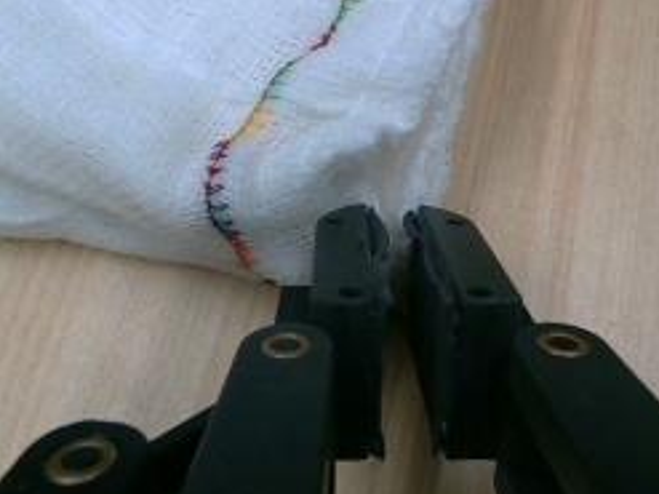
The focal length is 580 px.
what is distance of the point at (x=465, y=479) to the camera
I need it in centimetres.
I'd say 9.8 cm.

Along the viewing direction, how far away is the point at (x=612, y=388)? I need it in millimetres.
63 mm.

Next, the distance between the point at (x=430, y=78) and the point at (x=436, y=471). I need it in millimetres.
Roughly 69 mm.

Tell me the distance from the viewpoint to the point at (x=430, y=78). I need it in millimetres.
Roughly 103 mm from the viewpoint.

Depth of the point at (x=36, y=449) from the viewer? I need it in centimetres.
6.2 cm, roughly.

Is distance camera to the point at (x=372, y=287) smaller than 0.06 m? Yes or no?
no

